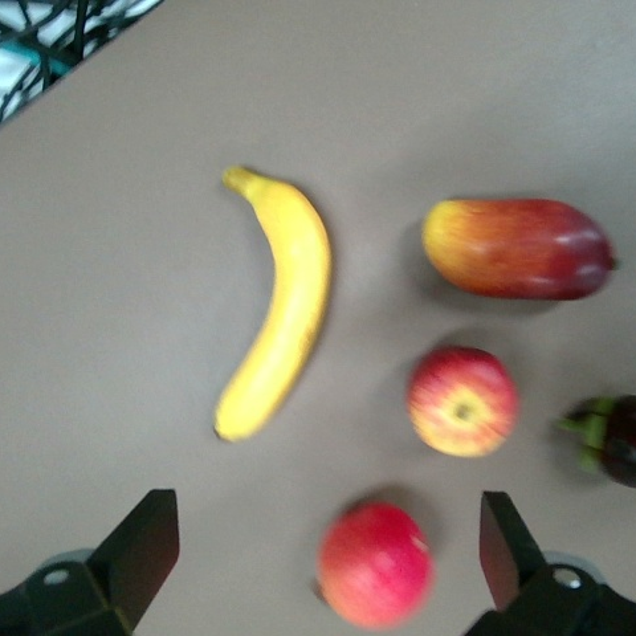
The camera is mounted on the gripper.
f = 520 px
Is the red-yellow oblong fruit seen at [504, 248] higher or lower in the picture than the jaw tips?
higher
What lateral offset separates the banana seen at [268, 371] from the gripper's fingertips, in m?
left by 0.053 m
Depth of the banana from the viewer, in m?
0.346 m
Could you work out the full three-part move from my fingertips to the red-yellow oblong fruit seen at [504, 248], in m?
right by 0.095 m, up by 0.094 m, forward by 0.153 m
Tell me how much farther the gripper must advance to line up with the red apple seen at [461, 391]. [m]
0.151 m
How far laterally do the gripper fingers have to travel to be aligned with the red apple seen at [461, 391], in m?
right by 0.071 m
